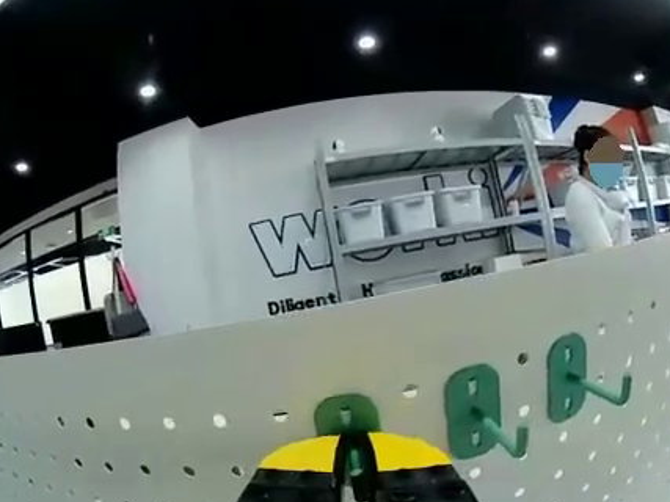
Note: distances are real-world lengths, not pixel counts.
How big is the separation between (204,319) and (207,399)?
2.381m

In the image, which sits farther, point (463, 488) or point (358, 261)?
point (358, 261)

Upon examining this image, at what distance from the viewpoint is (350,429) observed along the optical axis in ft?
0.377

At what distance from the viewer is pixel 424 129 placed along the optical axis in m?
2.664

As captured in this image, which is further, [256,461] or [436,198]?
[436,198]

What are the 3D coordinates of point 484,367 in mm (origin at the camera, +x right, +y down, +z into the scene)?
(60, 46, 118)

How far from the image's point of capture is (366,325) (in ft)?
0.390

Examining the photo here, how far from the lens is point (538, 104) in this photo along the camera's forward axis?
2.151 metres

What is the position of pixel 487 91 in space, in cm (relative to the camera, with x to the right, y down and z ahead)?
(145.5, -158.9, 273.2)

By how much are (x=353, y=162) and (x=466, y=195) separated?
0.758 meters

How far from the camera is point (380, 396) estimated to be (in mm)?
117

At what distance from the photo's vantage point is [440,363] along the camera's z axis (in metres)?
0.118

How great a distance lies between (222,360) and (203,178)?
2708 mm

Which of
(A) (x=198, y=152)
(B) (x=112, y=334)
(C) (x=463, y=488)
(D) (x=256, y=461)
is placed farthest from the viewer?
(A) (x=198, y=152)

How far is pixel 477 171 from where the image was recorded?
2648 mm

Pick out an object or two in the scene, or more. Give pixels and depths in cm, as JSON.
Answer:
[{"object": "green hook", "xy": [347, 419], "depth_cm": 11.6}, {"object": "white perforated mounting plate", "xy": [121, 429], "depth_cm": 11.4}]

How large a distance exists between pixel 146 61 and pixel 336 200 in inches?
78.55

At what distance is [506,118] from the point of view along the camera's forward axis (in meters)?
2.390
